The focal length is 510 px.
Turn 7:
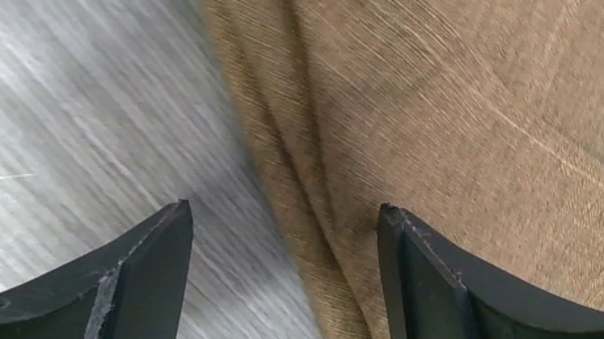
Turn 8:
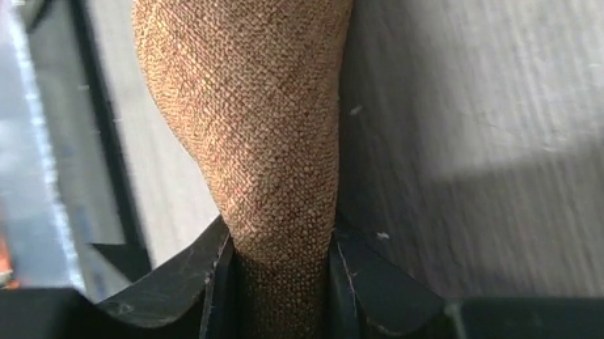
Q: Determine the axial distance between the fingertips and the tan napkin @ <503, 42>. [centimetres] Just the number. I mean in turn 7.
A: 6.0
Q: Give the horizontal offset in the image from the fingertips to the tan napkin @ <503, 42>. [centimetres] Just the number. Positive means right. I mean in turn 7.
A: +7.3
